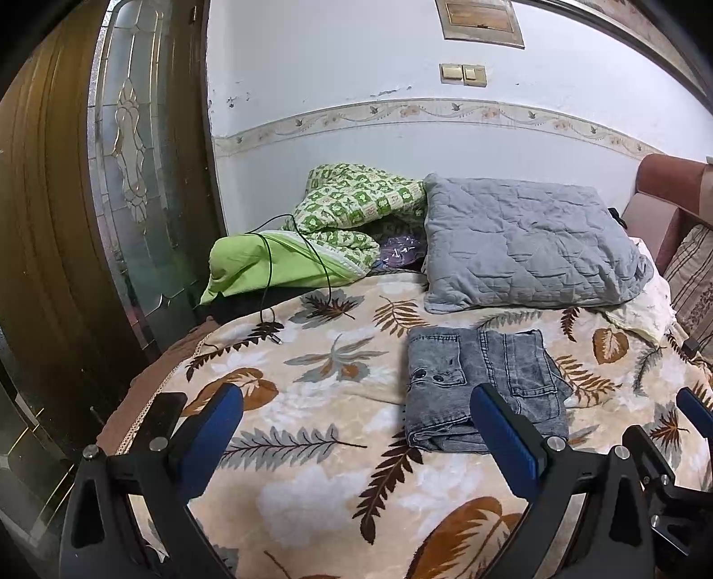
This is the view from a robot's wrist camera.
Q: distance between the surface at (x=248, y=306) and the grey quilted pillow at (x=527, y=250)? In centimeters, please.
64.5
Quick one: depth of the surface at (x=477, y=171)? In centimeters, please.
88.1
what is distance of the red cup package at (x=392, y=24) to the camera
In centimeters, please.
Red cup package not visible
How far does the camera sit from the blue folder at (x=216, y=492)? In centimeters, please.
No blue folder in view
